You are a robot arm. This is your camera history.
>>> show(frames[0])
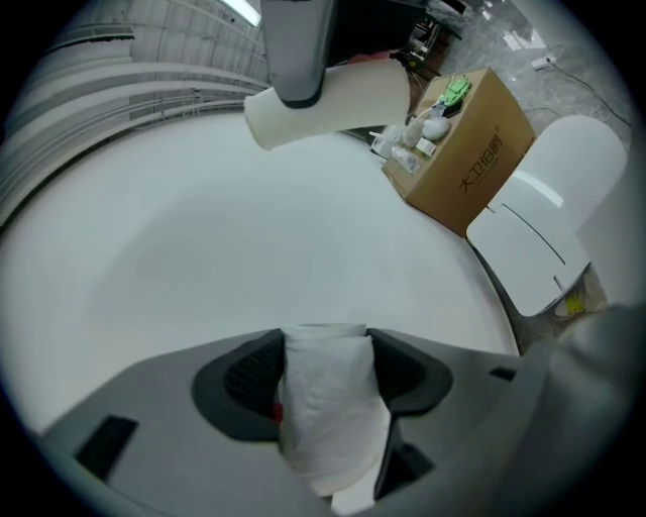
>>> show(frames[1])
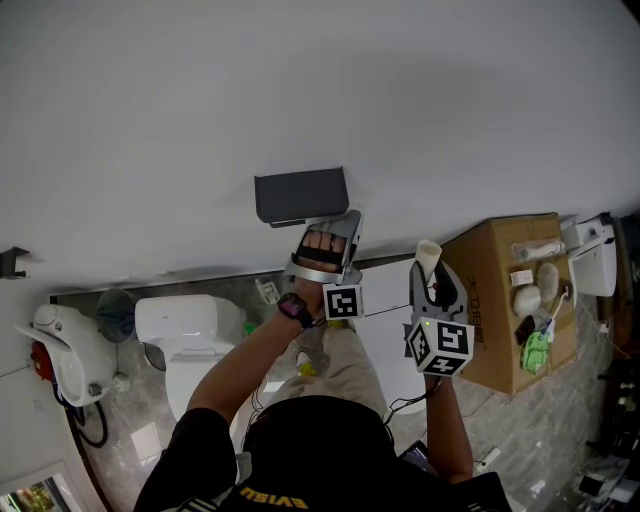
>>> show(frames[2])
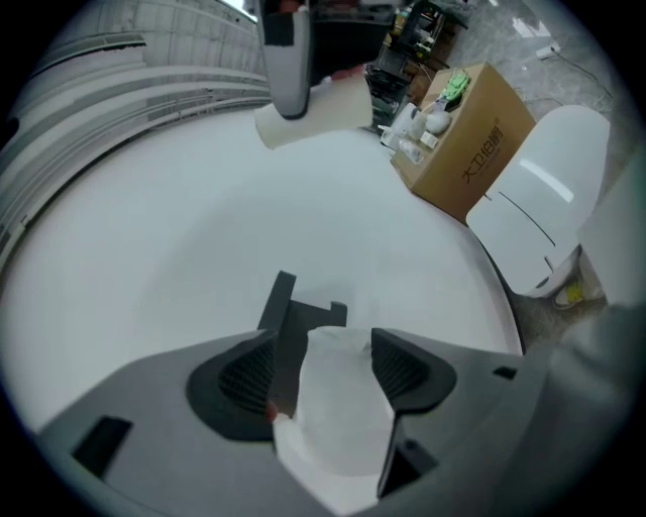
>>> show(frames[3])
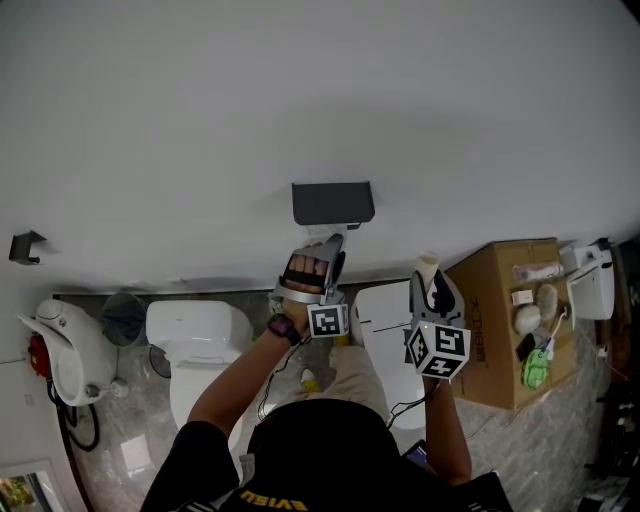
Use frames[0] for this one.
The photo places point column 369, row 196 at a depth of 0.542 m.
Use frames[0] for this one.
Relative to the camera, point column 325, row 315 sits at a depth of 0.204 m.
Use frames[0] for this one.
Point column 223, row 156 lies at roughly 0.397 m from the camera.
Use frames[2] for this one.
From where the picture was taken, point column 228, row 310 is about 0.188 m away.
